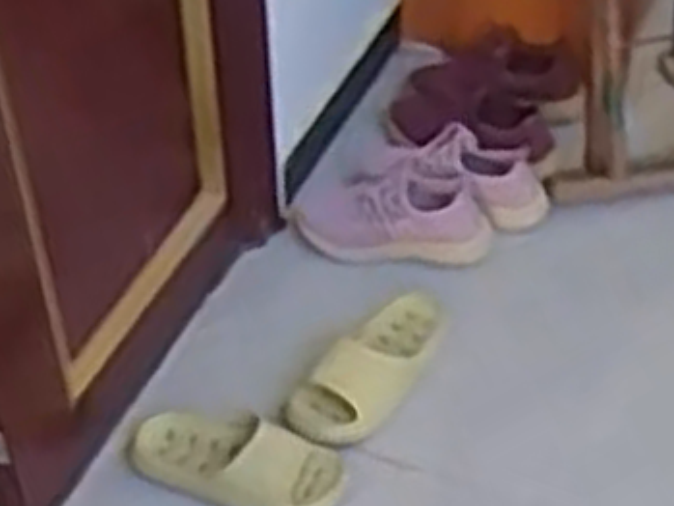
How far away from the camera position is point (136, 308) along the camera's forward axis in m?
1.68

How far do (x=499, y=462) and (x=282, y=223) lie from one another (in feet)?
1.50

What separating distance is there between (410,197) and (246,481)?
463mm

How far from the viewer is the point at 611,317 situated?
1.77m

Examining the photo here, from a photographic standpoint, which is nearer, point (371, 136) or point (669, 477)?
point (669, 477)

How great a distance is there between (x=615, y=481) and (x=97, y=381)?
23.24 inches

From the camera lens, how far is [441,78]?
206.5 cm

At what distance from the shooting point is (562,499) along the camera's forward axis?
160.2 cm

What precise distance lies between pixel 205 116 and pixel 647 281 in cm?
58.2

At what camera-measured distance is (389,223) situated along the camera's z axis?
6.165 ft

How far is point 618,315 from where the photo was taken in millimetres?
1775

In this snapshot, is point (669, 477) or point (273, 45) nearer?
point (669, 477)

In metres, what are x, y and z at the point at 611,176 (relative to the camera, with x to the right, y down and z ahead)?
(0.360, -0.100, 1.915)

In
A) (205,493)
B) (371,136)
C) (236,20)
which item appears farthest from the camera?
(371,136)

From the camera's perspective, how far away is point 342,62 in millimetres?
2076

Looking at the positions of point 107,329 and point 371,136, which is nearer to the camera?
point 107,329

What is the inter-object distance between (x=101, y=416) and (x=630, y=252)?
0.68 metres

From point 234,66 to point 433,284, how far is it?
0.36 m

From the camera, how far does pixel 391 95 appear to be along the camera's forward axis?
2092 millimetres

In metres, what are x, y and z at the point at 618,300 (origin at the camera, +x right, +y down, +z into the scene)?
(0.345, 0.058, 1.788)

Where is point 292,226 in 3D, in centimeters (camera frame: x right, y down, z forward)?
(-5.7, -3.4, 190.4)

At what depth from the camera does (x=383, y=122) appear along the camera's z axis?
81.26 inches

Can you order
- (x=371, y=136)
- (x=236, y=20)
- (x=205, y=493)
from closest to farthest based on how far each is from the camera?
(x=205, y=493) → (x=236, y=20) → (x=371, y=136)
